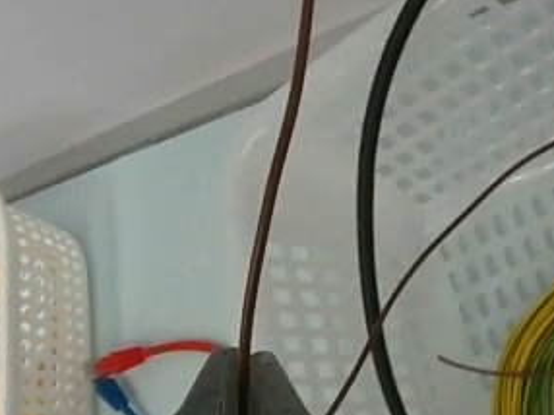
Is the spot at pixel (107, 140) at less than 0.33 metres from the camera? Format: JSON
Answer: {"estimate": false}
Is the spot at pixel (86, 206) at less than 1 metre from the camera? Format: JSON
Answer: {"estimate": true}
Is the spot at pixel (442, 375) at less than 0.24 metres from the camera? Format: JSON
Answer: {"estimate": false}
